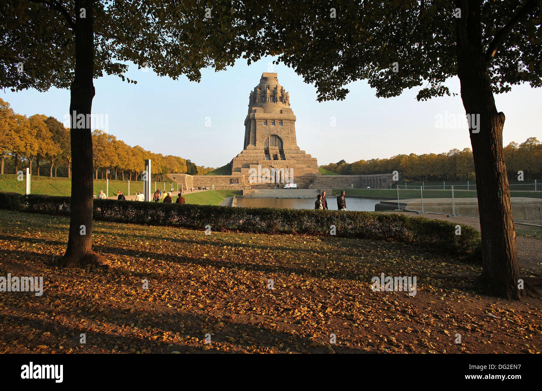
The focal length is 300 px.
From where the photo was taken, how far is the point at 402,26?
7266 millimetres

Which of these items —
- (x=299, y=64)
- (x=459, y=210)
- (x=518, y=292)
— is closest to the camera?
(x=518, y=292)

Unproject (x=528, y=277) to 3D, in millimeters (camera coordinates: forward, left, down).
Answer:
(5395, -4568, 1455)

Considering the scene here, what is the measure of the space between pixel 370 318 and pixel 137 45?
8979 mm

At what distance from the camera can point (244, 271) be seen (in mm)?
5914

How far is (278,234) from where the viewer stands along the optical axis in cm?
1009

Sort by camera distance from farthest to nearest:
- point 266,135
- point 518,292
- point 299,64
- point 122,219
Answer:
point 266,135 → point 122,219 → point 299,64 → point 518,292

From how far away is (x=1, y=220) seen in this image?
984 centimetres

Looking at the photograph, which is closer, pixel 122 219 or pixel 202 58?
pixel 202 58

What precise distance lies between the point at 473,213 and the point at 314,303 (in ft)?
48.6

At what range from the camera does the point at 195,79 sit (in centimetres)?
966

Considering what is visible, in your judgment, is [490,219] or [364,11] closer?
[490,219]

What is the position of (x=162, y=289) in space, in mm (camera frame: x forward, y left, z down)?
(4855, 1732, 1502)

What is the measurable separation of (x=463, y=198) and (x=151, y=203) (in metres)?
16.7

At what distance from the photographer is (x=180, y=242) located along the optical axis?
8047 millimetres

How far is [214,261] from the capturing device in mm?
6516

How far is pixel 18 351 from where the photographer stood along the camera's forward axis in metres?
3.01

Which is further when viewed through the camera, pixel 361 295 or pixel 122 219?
pixel 122 219

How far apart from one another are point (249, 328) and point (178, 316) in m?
0.98

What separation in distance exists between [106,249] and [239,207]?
4.97 metres

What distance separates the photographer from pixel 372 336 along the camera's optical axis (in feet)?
12.0

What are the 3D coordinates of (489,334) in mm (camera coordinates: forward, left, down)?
(3789, -2721, 1722)
